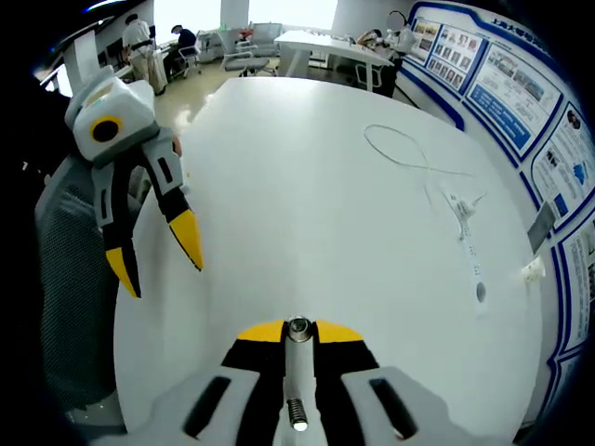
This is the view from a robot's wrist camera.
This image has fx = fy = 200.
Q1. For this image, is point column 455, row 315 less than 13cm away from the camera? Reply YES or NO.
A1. NO.

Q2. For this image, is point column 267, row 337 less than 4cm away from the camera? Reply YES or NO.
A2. NO.

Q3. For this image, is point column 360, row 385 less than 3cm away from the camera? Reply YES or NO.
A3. NO.

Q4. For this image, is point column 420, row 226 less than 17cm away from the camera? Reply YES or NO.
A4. NO.

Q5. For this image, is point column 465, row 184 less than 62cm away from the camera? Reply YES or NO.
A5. YES.

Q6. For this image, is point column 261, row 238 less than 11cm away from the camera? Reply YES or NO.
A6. NO.

